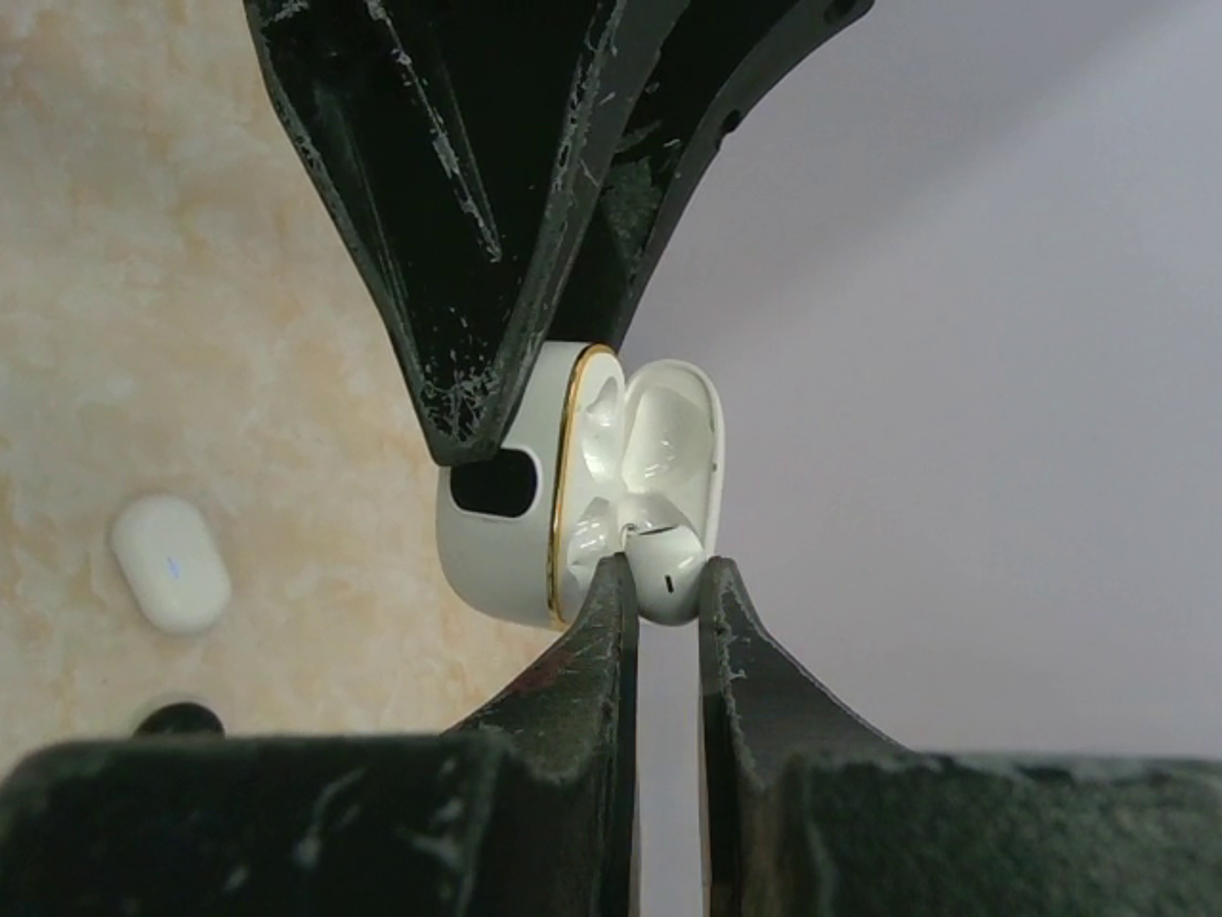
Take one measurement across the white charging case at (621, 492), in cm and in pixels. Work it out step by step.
Real size ≈ 5.2 cm
Opposite edges: (442, 470), (719, 504)
Size in the image = √((719 - 442)² + (504 - 470)²) = 279 px
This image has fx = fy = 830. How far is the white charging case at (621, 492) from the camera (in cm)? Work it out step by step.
Depth = focal length · real size / size in the image = 830 · 5.2 / 279 = 15.5 cm
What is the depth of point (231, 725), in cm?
40.9
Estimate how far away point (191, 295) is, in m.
0.431
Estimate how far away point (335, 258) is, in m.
0.516
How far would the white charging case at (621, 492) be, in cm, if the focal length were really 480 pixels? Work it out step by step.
Depth = focal length · real size / size in the image = 480 · 5.2 / 279 = 8.9 cm
